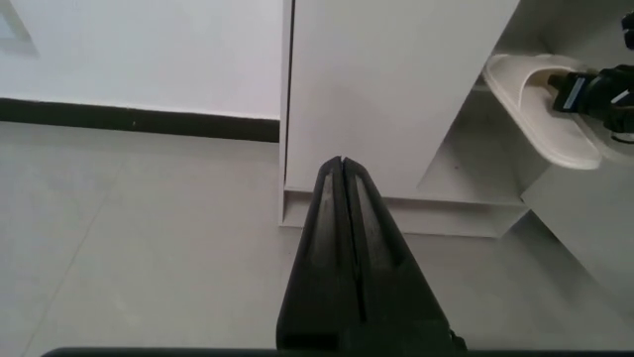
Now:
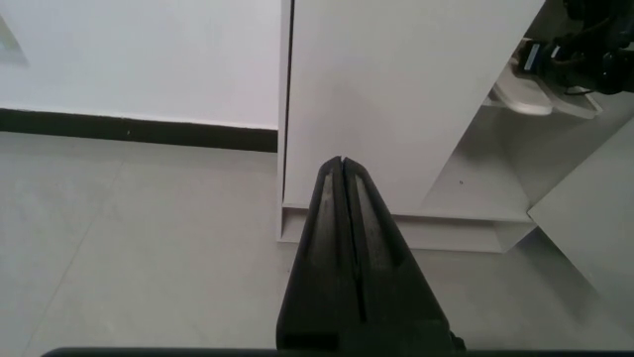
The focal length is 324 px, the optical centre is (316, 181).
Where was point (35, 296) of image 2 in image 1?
[46, 277]
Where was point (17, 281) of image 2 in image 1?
[28, 263]
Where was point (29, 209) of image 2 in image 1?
[38, 196]
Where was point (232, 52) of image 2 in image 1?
[234, 42]
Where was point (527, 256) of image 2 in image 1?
[521, 240]
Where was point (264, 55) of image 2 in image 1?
[266, 45]
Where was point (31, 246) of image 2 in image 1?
[41, 230]
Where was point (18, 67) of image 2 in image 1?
[27, 59]
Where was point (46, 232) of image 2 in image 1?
[55, 217]
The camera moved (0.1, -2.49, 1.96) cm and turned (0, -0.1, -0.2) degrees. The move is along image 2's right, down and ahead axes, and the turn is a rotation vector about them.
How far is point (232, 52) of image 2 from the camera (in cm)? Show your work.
In image 1: (234, 42)
Lens distortion: small
With the camera's turn undone = (234, 42) rotated by (0, 0.1, 0.2) degrees = (235, 42)
Shift in y = 42 - 52 = -10 px
Pixels from centre = 42 - 181 = -139 px
Depth = (focal length × move down - pixels from centre × move ahead) / shift = (324 × (-2.49) - (-139) × 1.96) / (-10) = (-806.76 - (-272.44)) / (-10) = -534.32 / (-10) = 53.4 cm
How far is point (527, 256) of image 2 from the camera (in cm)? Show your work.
In image 1: (521, 240)
Lens distortion: small
With the camera's turn undone = (521, 240) rotated by (0, 0.1, 0.2) degrees = (522, 241)
Shift in y = 241 - 256 = -15 px
Pixels from centre = 241 - 181 = 60 px
Depth = (focal length × move down - pixels from centre × move ahead) / shift = (324 × (-2.49) - 60 × 1.96) / (-15) = (-806.76 - 117.6) / (-15) = -924.36 / (-15) = 61.6 cm
